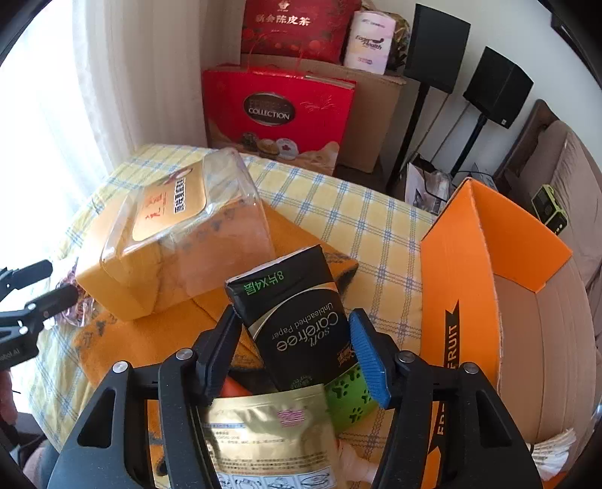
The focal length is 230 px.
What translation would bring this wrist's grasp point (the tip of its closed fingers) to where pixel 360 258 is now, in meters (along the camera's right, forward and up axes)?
(0.057, 0.072, 0.029)

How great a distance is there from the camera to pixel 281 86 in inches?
14.20

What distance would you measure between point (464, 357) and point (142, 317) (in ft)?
0.699

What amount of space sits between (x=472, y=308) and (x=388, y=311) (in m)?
0.078

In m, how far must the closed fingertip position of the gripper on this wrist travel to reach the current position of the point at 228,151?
0.117

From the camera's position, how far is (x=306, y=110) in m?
0.392

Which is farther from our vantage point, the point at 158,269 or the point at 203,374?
the point at 158,269

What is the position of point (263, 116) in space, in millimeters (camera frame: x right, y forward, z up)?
(-66, 426, 280)

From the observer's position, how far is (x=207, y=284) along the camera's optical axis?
0.431 ft

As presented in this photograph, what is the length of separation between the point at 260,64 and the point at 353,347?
0.548 metres

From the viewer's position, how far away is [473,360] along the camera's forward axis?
85mm

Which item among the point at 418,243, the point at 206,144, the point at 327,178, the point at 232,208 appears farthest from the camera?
the point at 206,144

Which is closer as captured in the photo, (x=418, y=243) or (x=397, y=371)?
(x=397, y=371)

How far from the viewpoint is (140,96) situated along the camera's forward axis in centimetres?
25.4

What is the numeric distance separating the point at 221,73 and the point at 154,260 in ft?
1.494

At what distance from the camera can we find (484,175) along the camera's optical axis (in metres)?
0.596

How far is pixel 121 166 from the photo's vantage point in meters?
0.252

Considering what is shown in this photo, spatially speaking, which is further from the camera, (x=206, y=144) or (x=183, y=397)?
(x=206, y=144)

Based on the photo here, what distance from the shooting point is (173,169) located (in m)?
0.247

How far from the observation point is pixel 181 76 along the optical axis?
27.5 cm

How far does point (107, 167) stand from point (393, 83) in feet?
1.808

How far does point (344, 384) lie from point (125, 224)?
0.158 meters

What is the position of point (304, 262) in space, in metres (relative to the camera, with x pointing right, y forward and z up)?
(0.004, 0.104, -0.006)

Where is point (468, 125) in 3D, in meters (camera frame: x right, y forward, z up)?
(0.618, 0.560, 0.442)

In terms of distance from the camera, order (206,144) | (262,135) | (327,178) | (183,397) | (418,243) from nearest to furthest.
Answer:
1. (183,397)
2. (418,243)
3. (327,178)
4. (206,144)
5. (262,135)

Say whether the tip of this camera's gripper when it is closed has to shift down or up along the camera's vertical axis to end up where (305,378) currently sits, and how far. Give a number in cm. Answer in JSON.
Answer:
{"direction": "down", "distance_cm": 3.0}

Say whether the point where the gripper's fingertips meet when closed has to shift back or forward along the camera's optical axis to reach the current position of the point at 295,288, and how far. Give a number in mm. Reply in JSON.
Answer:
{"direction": "back", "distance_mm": 27}
